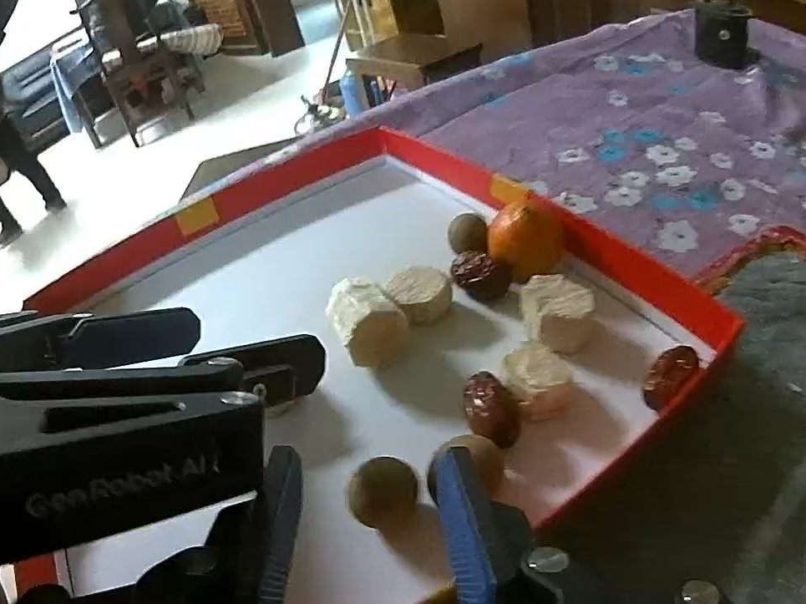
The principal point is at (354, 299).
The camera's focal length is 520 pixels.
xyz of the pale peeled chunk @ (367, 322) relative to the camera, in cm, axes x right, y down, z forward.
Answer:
(0.2, -0.3, 18.6)
